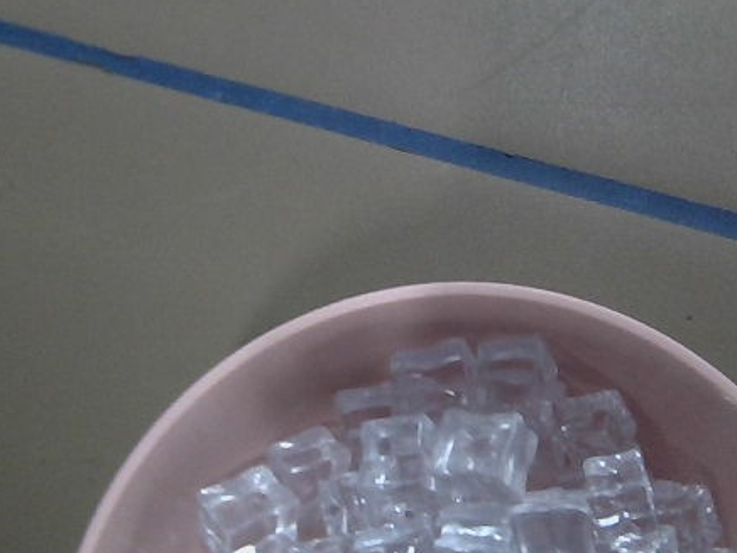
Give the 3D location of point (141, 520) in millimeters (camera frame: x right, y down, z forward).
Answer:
(-62, 67, 216)

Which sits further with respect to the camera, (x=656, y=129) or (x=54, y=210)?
(x=54, y=210)

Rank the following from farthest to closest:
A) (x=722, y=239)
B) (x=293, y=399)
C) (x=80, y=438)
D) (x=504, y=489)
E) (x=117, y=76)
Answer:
(x=117, y=76)
(x=80, y=438)
(x=722, y=239)
(x=293, y=399)
(x=504, y=489)

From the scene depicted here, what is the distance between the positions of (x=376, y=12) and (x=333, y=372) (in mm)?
156

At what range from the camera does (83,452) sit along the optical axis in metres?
0.307

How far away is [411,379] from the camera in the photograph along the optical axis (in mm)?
242

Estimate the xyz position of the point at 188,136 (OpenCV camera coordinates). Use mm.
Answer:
(-71, -56, 321)

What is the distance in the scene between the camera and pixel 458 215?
0.984 feet

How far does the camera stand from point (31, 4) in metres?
0.341

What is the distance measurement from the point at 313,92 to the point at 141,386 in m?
0.133

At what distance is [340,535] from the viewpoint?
23.8 centimetres

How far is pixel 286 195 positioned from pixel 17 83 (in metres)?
0.123

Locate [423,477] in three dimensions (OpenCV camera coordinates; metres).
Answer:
(0.016, 0.059, 0.227)

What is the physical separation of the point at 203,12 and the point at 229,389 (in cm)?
18.3

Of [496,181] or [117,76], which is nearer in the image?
[496,181]

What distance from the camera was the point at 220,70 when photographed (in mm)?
324

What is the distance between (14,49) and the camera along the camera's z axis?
1.111ft

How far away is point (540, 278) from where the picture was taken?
292 mm

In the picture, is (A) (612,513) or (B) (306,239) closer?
(A) (612,513)

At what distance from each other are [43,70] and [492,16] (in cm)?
18.4

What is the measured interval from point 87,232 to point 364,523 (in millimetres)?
168

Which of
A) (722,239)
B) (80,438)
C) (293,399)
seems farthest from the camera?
(80,438)

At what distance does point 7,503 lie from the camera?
308mm
